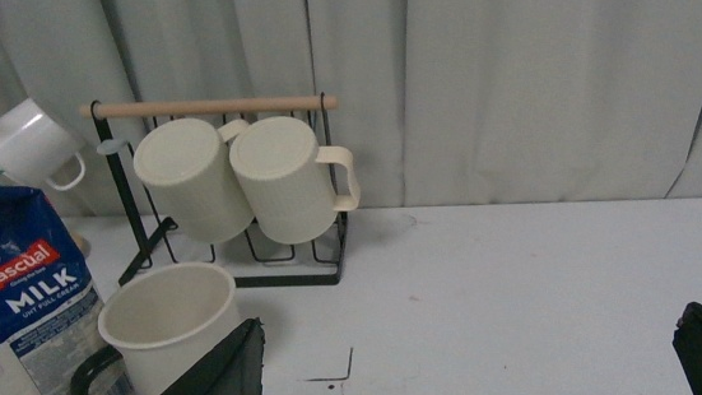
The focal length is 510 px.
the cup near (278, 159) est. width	0.100m
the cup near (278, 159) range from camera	0.434m
